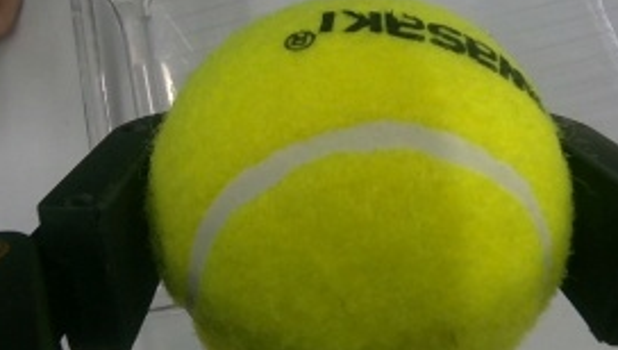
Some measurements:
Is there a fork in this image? no
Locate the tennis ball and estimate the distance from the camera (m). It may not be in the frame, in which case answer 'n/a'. <360, 201>, 0.06 m
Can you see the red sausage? no
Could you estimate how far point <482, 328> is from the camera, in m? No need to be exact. Its depth is about 0.06 m.
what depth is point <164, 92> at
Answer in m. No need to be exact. Around 0.23 m.
